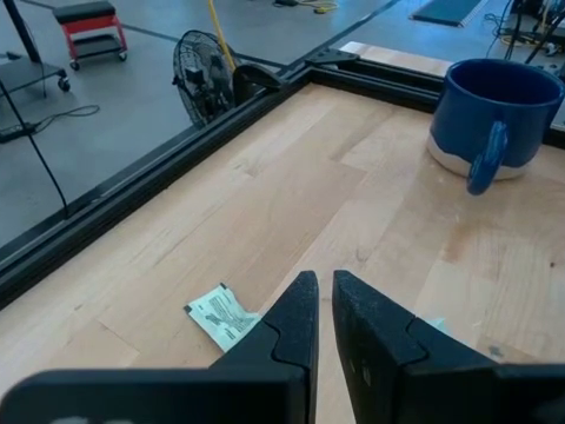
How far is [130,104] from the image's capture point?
2361mm

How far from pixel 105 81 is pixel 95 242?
2668 millimetres

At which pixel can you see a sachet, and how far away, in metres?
(221, 317), 0.267 metres

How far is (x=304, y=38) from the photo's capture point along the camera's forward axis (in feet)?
10.458

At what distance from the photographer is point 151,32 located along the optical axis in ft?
10.821

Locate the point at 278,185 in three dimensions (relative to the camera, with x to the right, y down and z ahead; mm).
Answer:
(-4, -26, 380)

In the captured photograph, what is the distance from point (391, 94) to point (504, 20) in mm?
3697

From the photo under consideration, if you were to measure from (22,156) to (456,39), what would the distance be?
10.428 feet

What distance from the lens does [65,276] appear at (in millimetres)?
301

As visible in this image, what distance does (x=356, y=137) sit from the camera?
442 mm

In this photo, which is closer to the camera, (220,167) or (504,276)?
(504,276)

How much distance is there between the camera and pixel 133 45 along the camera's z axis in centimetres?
309.1

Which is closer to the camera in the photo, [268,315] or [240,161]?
[268,315]

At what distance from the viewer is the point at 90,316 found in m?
0.274

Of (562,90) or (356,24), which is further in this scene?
(356,24)

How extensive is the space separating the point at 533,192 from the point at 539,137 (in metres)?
0.054

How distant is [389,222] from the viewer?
33.9 centimetres

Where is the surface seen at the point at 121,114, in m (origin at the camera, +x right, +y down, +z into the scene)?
(-0.957, -0.578, 2.276)
